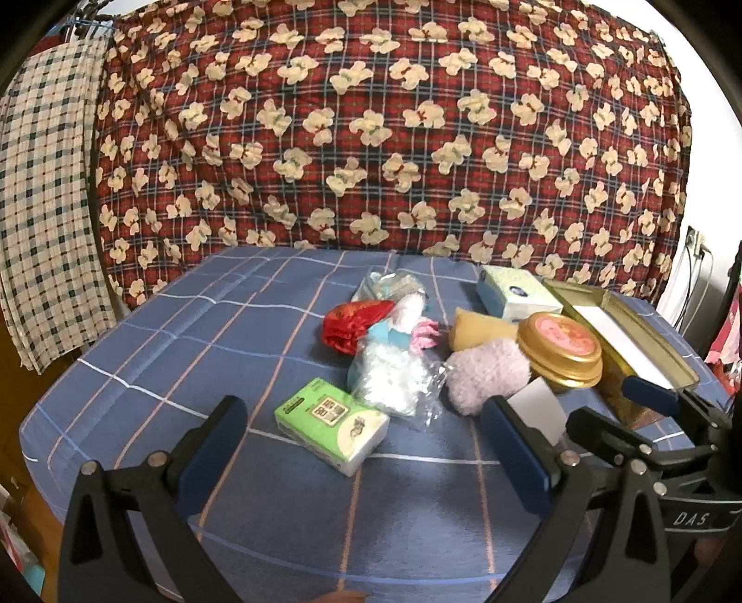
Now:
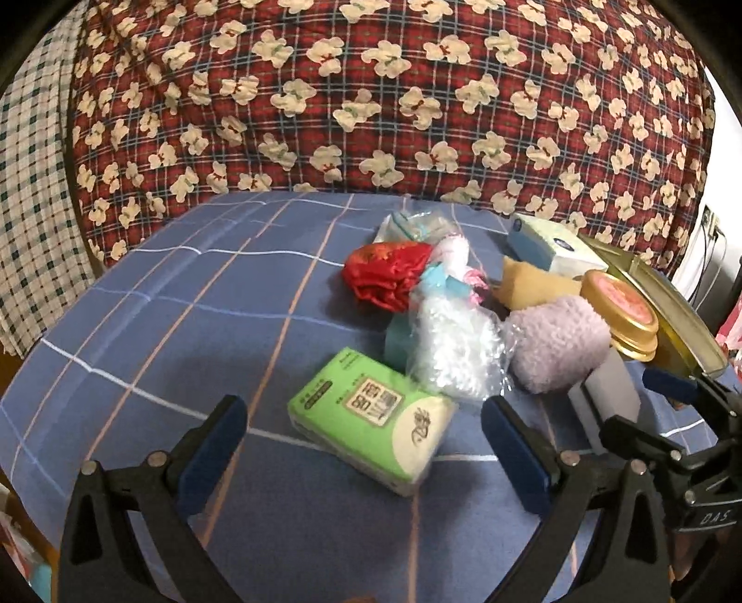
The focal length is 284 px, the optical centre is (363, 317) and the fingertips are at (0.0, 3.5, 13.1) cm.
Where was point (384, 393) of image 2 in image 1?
[337, 406]
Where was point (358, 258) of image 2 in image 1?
[333, 314]
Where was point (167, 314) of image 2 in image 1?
[190, 350]
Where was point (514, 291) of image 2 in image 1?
[456, 337]
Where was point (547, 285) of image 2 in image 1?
[486, 330]
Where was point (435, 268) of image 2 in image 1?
[380, 323]
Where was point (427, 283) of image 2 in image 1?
[372, 334]
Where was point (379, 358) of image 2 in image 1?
[340, 385]
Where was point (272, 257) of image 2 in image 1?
[273, 310]
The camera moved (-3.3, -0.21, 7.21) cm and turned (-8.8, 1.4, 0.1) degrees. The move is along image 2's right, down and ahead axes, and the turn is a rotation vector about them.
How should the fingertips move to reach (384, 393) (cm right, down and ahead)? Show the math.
In image 1: (337, 406)
Lens distortion: small
Without the rotation = (337, 406) rotated by (8.8, -1.4, -0.1) degrees = (331, 360)
Parallax in x = 331 - 384 = -53 px
Pixels from centre = 331 - 363 = -32 px
Depth = (focal length * move right - pixels from centre * move ahead) / parallax = (284 * (-3.3) - (-32) * 7.21) / (-53) = (-937.2 - (-230.72)) / (-53) = -706.48 / (-53) = 13.3 cm
Right of the camera = (x - centre x) * depth / focal length = (384 - 363) * 13.3 / 284 = 1.0 cm
Down from the camera = (y - centre y) * depth / focal length = (393 - 317) * 13.3 / 284 = 3.6 cm
Offset = (right, down, depth) - fingertips = (1.0, 3.6, 13.3) - (0.0, 3.5, 13.1) = (1.0, 0.1, 0.2) cm
Between the fingers? yes
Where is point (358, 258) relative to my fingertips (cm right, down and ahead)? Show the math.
In image 1: (333, 314)
Lens distortion: small
Without the rotation = (333, 314) rotated by (8.8, -1.4, -0.1) degrees = (325, 270)
Parallax in x = 325 - 358 = -33 px
Pixels from centre = 325 - 363 = -38 px
Depth = (focal length * move right - pixels from centre * move ahead) / parallax = (284 * (-3.3) - (-38) * 7.21) / (-33) = (-937.2 - (-273.98)) / (-33) = -663.22 / (-33) = 20.1 cm
Right of the camera = (x - centre x) * depth / focal length = (358 - 363) * 20.1 / 284 = -0.4 cm
Down from the camera = (y - centre y) * depth / focal length = (258 - 317) * 20.1 / 284 = -4.2 cm
Offset = (right, down, depth) - fingertips = (-0.4, -4.2, 20.1) - (0.0, 3.5, 13.1) = (-0.4, -7.7, 7.0) cm
Between the fingers? no
